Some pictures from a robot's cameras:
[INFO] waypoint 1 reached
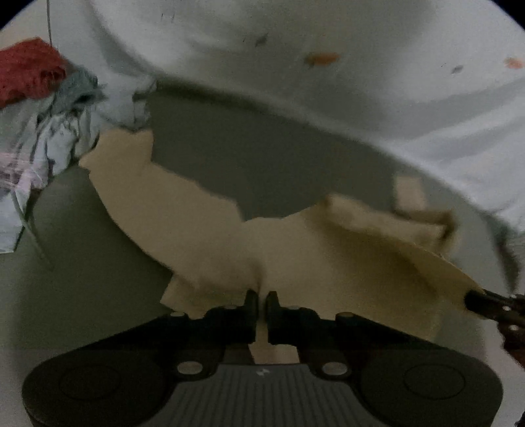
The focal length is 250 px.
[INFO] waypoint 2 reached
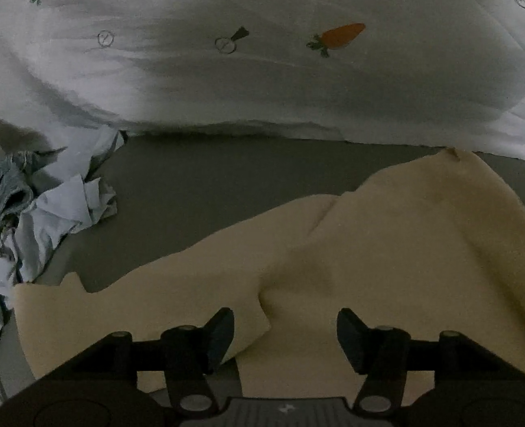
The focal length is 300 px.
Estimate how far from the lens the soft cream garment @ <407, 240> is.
around 262 mm
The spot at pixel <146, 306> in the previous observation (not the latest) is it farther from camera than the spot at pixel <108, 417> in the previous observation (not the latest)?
yep
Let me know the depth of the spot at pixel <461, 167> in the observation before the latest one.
around 499 mm
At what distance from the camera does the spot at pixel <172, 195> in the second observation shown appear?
around 333 mm
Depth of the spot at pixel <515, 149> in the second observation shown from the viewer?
around 361 mm
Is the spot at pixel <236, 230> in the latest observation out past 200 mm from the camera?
yep
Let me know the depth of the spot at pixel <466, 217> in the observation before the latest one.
around 454 mm
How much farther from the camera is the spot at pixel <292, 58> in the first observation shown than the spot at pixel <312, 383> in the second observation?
200 mm
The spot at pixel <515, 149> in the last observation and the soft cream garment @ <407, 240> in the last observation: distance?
around 321 mm
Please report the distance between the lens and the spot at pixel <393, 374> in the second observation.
around 67 mm
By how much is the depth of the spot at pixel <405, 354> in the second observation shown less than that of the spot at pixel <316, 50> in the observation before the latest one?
282 mm
